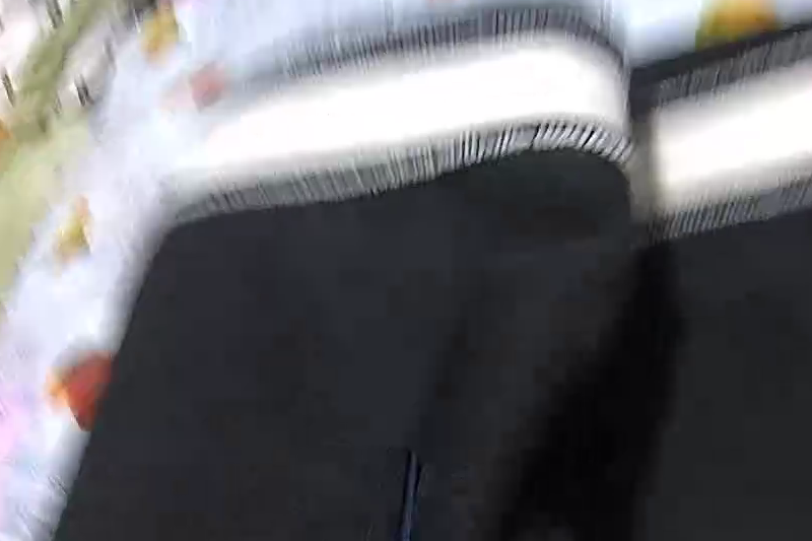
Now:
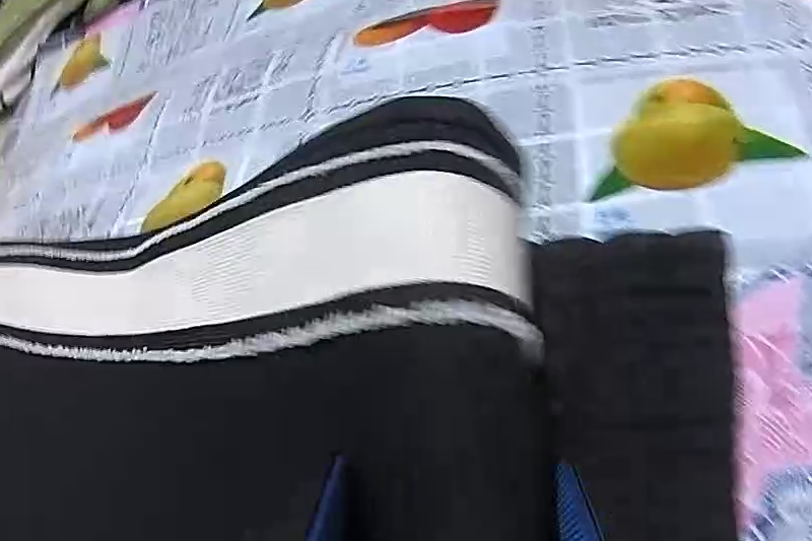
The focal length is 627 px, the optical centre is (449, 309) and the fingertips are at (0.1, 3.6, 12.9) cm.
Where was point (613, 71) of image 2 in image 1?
out of view
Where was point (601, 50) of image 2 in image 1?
out of view
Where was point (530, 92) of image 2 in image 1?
[597, 8]
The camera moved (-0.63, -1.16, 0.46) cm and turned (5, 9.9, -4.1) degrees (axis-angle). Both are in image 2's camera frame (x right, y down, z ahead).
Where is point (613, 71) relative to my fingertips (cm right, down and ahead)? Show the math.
In image 1: out of view, so can't triangulate
Depth: about 26.1 cm
Right of the camera: about 7.4 cm
Down from the camera: about -10.7 cm
Offset = (right, down, depth) - fingertips = (7.4, -10.7, 26.1) - (0.1, 3.6, 12.9) = (7.3, -14.3, 13.2) cm
Between the fingers? no
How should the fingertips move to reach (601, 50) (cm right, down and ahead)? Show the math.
In image 1: out of view, so can't triangulate
Depth: about 27.0 cm
Right of the camera: about 7.1 cm
Down from the camera: about -12.1 cm
Offset = (right, down, depth) - fingertips = (7.1, -12.1, 27.0) - (0.1, 3.6, 12.9) = (7.0, -15.7, 14.1) cm
Between the fingers? no
